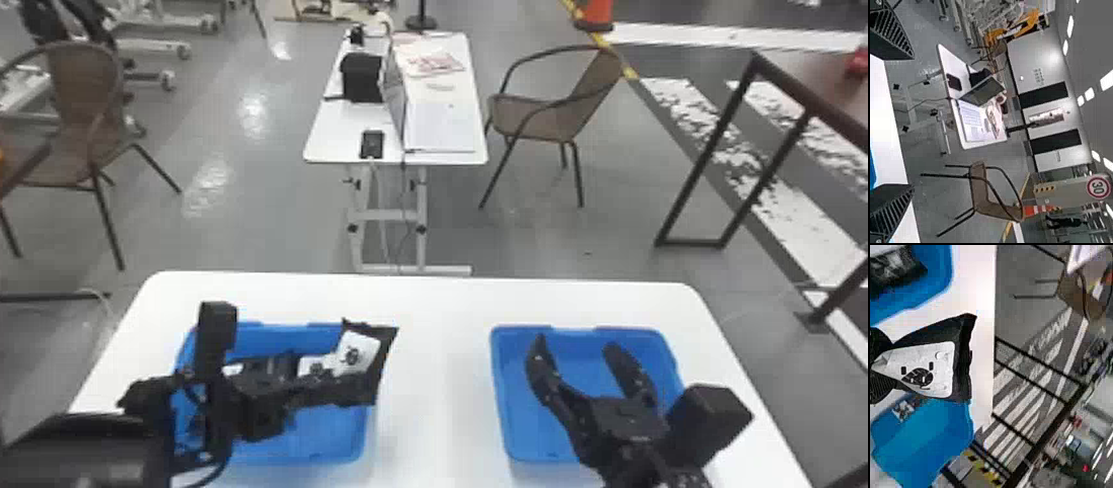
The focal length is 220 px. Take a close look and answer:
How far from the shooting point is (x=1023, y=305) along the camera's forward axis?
7.774ft

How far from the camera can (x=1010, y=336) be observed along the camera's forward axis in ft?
8.192

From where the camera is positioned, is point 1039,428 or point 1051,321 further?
point 1039,428

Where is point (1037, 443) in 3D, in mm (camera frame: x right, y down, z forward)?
(292, 496, 1465)

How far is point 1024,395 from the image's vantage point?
163.65 inches

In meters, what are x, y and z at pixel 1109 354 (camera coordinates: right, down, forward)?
(4.019, -0.438, 8.066)

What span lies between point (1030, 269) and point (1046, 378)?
10.065ft

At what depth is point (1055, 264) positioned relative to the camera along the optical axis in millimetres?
2506

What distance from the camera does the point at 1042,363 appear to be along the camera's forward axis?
1958 mm

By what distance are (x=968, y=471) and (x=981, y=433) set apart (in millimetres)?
1147

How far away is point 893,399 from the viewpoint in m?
0.432

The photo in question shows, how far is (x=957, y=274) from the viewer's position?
40.7cm

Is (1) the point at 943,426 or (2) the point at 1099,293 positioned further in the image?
(2) the point at 1099,293

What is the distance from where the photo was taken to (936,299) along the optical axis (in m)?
0.394

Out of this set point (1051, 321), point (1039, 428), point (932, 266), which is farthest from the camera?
point (1039, 428)

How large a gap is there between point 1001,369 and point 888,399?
2376 mm

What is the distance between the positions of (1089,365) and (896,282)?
8.332 meters

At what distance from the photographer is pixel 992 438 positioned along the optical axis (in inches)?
161.39

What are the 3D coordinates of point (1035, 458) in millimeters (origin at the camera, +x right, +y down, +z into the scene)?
(265, 565, 1389)

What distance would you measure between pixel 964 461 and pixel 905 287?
2.510 metres

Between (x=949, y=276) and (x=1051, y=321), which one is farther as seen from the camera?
(x=1051, y=321)

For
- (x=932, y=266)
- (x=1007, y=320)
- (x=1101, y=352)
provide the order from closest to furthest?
(x=932, y=266) → (x=1007, y=320) → (x=1101, y=352)

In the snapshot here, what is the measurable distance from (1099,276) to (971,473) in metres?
3.926
